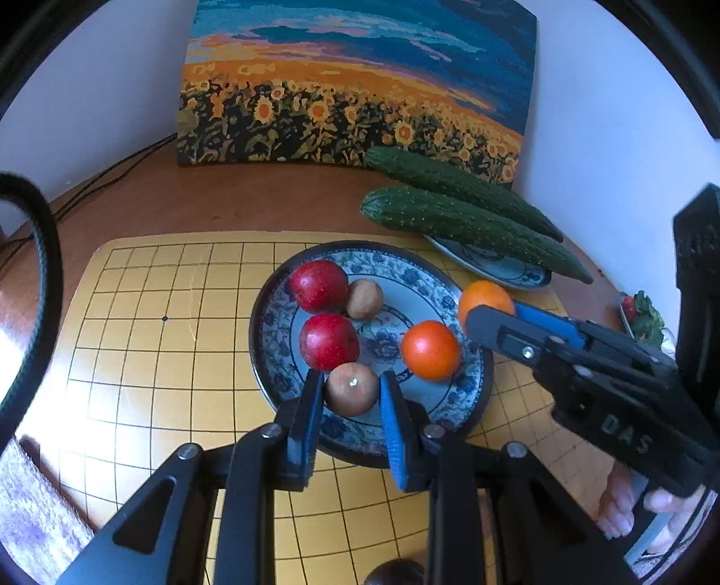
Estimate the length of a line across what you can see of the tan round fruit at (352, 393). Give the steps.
Actual size ≈ 2.3 cm
Edge pixels: (350, 416), (355, 362)
Apparent size = √((355 - 350)² + (416 - 362)²) = 54 px
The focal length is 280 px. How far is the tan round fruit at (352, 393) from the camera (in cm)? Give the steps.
Distance = focal length · actual size / apparent size = 280 · 2.3 / 54 = 11.9 cm
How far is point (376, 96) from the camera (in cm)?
25.8
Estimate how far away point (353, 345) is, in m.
0.13
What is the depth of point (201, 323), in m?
0.15
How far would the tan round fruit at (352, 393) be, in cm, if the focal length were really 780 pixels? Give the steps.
Distance = focal length · actual size / apparent size = 780 · 2.3 / 54 = 33.2 cm
